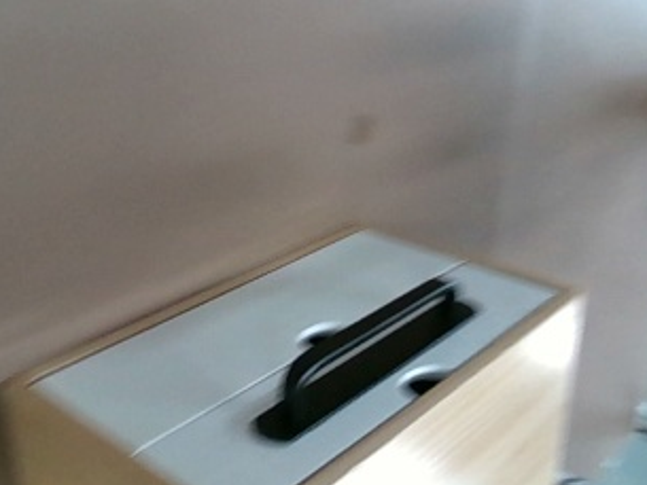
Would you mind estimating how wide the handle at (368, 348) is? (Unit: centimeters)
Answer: About 4.0 cm
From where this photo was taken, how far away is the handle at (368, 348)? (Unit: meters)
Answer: About 0.493 m
